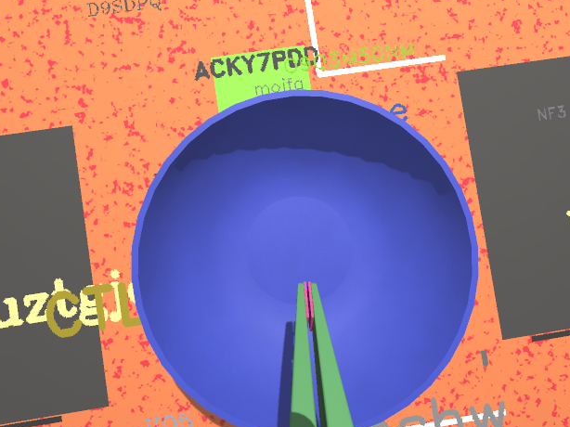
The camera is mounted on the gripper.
depth to the bowl located at column 290, row 226 (centimeters): 19.4
depth of the point at column 109, row 30 (centimeters): 19.4
the point at column 431, row 251-to-point at column 521, row 327 depth gap (centimeters): 3.0
the bowl located at column 290, row 226 ↔ the point at column 314, row 182 distance (centimeters): 2.9
sensor-to-point at column 12, row 222 distance (centimeters): 19.2
